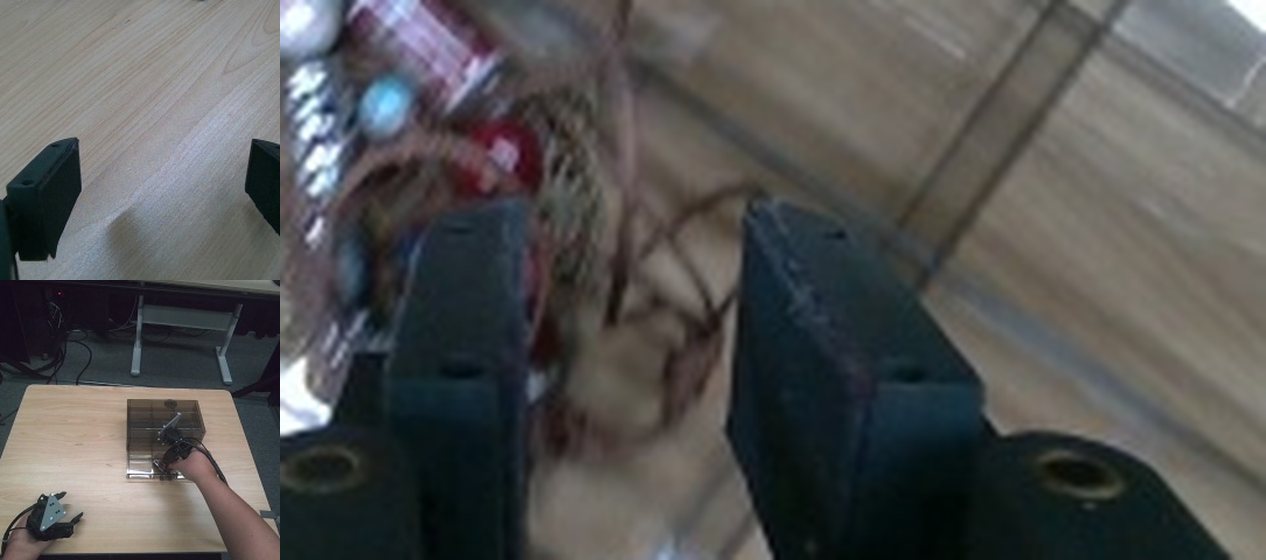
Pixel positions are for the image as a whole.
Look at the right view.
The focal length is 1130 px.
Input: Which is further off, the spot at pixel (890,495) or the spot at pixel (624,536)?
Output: the spot at pixel (624,536)
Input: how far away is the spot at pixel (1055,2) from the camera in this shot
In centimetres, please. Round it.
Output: 14 cm
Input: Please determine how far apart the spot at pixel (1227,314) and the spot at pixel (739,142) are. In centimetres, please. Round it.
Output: 6 cm
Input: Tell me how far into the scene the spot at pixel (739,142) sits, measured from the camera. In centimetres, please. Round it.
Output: 13 cm
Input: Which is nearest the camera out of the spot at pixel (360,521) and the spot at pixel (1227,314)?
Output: the spot at pixel (360,521)
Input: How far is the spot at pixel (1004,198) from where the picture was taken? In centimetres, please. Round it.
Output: 14 cm
